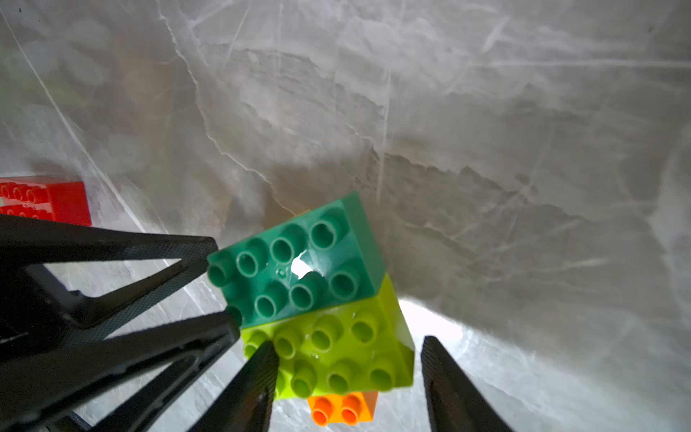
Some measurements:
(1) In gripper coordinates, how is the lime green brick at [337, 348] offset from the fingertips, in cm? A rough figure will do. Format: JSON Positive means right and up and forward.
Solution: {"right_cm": 0, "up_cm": 1, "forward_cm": -1}
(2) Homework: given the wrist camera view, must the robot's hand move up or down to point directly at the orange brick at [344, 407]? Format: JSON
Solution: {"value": "down"}
